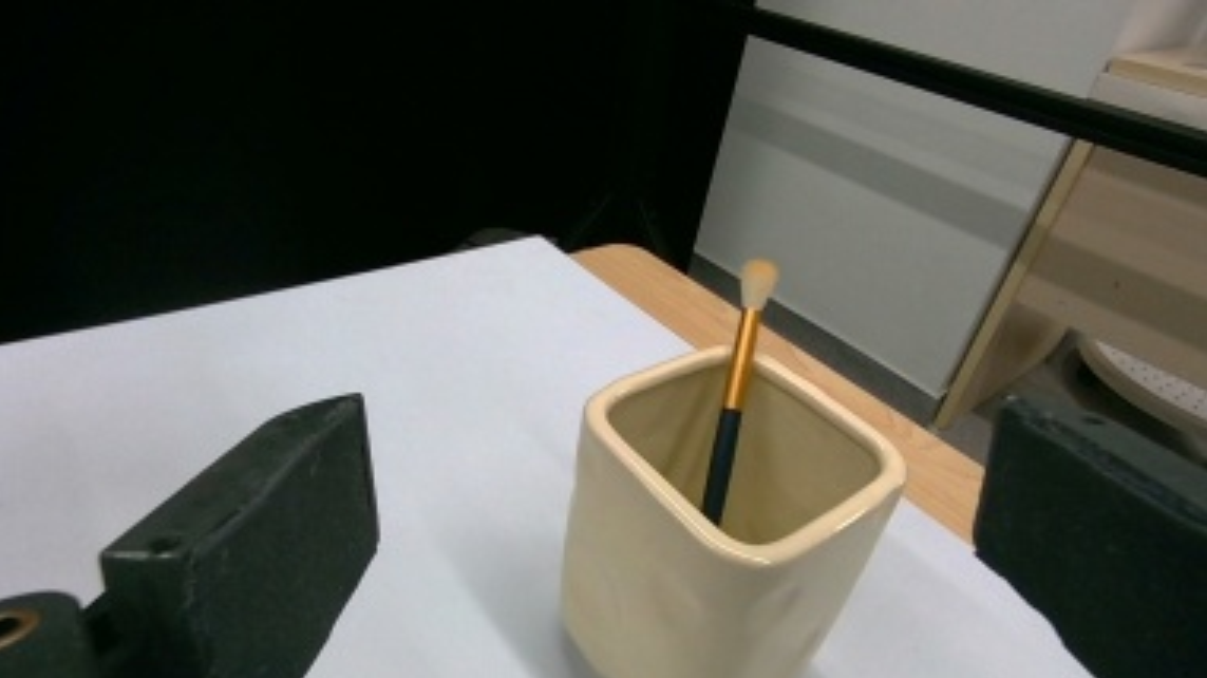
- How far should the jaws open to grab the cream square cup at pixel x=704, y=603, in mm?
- Close to 99 millimetres.
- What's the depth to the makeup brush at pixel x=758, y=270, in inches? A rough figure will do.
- Approximately 9 inches.
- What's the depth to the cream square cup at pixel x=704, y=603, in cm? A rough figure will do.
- 18 centimetres from the camera.
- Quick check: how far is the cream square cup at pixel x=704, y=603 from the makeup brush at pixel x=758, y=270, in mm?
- Roughly 114 millimetres in a straight line.
